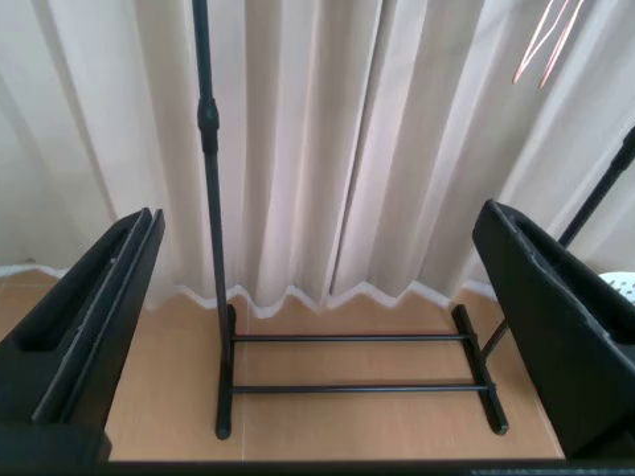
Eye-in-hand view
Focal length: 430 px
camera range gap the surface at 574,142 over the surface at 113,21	33.9 centimeters
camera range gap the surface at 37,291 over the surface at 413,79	42.7 centimeters
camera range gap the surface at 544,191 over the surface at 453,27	37.9 centimeters
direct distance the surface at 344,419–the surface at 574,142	93.7 centimeters
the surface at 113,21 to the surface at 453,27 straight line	65.2 centimeters
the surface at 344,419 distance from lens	119.7 centimeters
